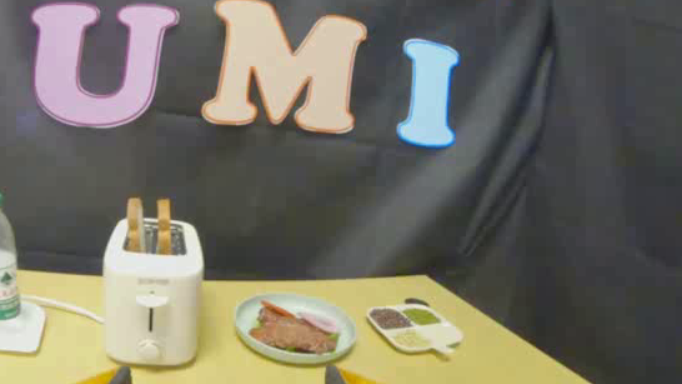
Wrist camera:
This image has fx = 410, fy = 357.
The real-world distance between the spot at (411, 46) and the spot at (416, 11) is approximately 10.6 centimeters.
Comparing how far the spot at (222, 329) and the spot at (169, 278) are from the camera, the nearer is the spot at (169, 278).
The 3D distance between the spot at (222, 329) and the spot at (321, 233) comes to 39.3 centimeters.
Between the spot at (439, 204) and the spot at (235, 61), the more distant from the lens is the spot at (439, 204).
